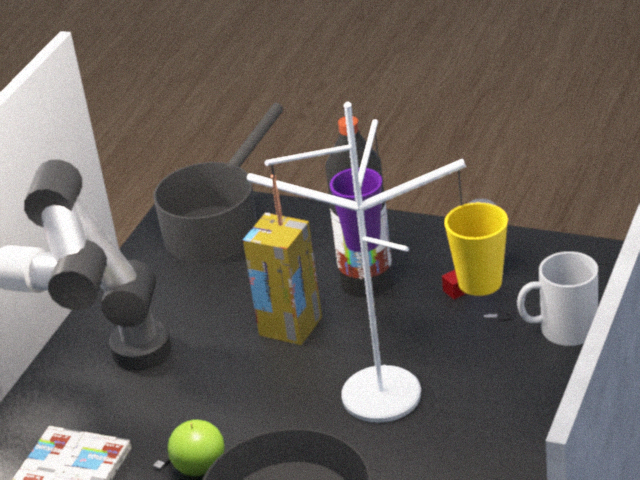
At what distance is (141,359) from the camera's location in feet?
8.55

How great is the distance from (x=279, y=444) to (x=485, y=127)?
235.7cm

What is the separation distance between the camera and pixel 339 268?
2709mm

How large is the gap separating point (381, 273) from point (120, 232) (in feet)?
5.99

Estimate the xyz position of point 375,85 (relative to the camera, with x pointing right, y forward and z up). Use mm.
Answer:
(162, 4872, 452)

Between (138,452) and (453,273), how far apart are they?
0.59 meters

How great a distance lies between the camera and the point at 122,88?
16.472ft

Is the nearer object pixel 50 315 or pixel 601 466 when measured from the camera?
pixel 601 466

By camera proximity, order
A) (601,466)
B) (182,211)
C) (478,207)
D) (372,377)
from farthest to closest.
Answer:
(182,211) > (372,377) > (478,207) > (601,466)

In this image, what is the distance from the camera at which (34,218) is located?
246.9 cm

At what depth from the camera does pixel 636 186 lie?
4316 mm

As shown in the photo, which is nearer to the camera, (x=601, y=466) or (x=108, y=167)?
(x=601, y=466)

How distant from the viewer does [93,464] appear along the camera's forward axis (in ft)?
7.98

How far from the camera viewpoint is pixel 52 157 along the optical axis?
295.1 cm

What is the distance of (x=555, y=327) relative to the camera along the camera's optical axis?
2546mm

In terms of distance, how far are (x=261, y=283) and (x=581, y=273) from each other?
0.49 metres

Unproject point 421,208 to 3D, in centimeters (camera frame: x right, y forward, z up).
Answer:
(26.5, 434.2, 8.2)
